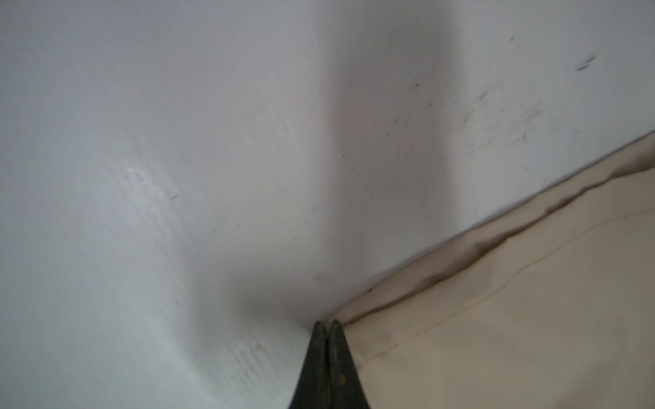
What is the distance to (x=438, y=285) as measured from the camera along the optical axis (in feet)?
0.358

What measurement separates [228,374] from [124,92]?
0.326ft

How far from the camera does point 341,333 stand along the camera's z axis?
0.088m

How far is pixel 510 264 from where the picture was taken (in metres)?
0.118

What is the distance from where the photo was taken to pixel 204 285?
84mm

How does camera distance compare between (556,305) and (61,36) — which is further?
(556,305)

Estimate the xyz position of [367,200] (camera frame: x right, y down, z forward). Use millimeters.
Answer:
(16, -2, 94)

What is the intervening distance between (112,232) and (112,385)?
0.053 m

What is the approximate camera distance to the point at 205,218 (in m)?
0.079

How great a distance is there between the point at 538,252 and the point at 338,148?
4.62 inches

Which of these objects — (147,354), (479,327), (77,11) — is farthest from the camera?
(479,327)

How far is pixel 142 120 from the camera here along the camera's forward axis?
68mm

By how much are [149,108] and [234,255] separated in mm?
50

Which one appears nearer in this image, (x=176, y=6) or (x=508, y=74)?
(x=176, y=6)

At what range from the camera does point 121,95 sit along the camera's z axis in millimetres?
66

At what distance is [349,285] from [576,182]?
12.8 centimetres

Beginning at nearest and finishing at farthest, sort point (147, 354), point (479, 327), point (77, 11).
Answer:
point (77, 11) → point (147, 354) → point (479, 327)

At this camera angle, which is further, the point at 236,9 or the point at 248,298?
the point at 248,298

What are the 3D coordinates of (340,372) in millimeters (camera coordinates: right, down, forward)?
(4, 45, 69)

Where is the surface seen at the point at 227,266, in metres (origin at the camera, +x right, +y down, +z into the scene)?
(-0.036, 0.021, 0.085)

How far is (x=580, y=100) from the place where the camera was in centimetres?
11.2

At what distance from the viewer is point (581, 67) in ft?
0.354

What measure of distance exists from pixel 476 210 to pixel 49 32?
0.511ft
